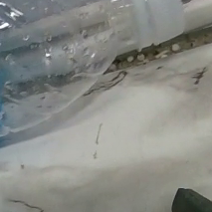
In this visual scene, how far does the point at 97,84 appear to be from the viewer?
0.182m

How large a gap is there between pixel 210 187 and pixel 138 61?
0.194ft

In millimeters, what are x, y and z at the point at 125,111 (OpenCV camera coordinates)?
(8, 3, 177)

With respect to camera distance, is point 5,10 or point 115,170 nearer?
point 5,10

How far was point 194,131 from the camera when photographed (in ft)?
0.560

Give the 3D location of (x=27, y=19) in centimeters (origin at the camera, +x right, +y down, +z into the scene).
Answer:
(-2.6, -2.8, 14.2)

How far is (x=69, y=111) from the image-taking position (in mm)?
180

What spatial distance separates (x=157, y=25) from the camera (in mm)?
148

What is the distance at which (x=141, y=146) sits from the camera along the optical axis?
0.171 meters

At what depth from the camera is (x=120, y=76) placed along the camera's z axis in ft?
0.599

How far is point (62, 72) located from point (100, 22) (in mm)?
21

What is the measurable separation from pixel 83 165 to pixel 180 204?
45 millimetres

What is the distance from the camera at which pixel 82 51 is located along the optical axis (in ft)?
0.494

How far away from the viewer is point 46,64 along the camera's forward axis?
5.87 inches

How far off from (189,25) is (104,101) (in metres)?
0.048

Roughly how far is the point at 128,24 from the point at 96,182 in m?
0.062

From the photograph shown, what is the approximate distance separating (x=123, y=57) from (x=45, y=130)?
0.045 m

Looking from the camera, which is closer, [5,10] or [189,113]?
[5,10]

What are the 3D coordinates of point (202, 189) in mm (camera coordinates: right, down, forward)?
(36, 32, 163)

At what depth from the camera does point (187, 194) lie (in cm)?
13.9
